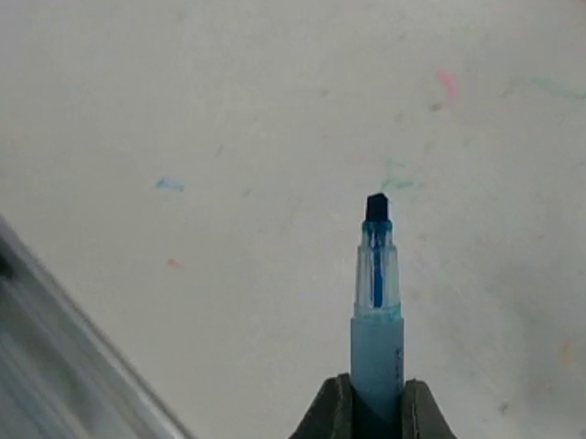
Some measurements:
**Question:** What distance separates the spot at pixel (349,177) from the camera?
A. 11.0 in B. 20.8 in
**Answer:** A. 11.0 in

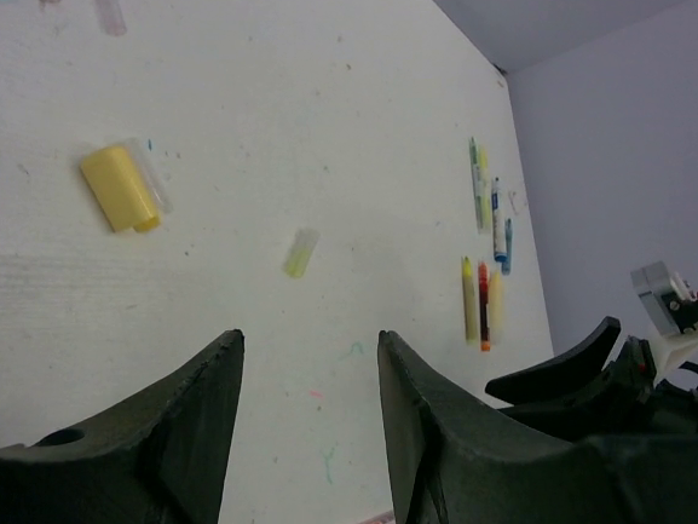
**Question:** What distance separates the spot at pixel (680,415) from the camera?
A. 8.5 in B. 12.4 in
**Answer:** B. 12.4 in

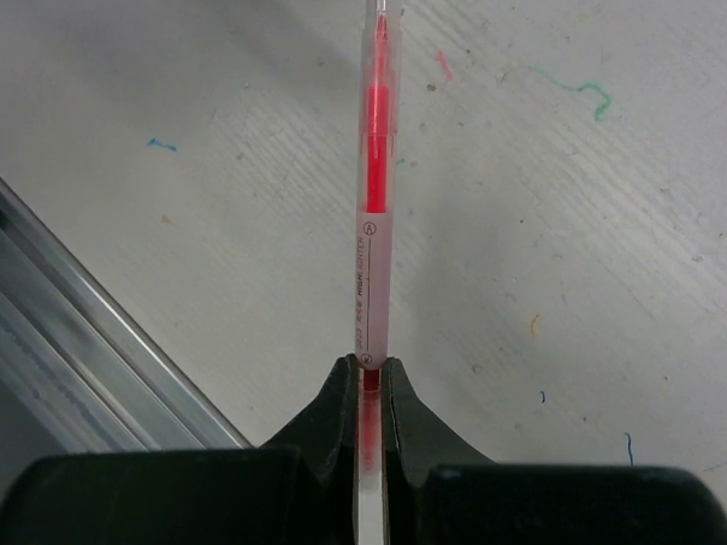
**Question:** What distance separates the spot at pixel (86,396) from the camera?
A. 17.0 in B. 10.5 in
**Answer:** B. 10.5 in

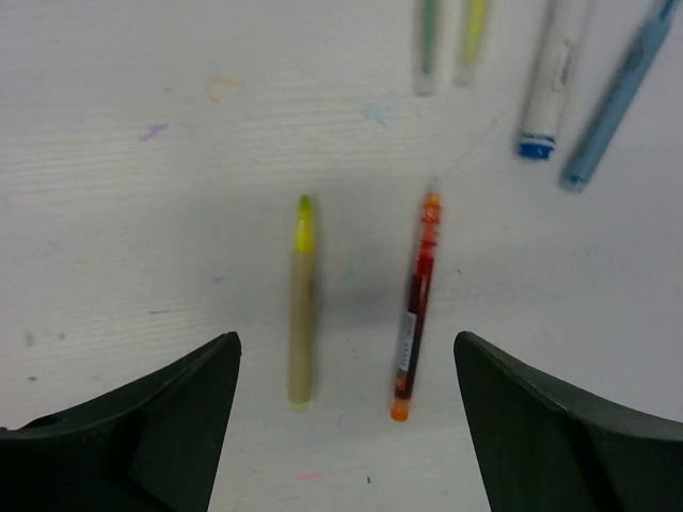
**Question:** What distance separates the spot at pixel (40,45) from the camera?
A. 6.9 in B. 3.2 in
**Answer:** A. 6.9 in

